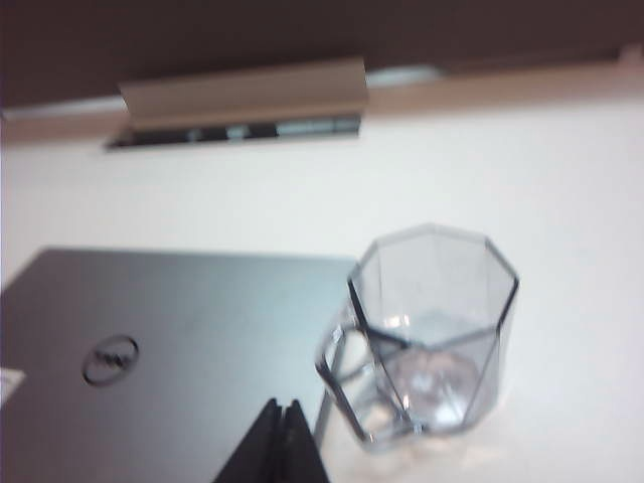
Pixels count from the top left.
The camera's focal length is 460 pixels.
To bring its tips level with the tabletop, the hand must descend 0.180 m.
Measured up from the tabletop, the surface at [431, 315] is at 0.018 m.
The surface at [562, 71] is 0.000 m above the tabletop.
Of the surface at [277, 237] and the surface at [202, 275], the surface at [202, 275] is higher.
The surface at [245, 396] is 0.020 m above the tabletop.
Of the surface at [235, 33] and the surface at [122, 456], the surface at [122, 456] is lower.
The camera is 0.268 m above the tabletop.
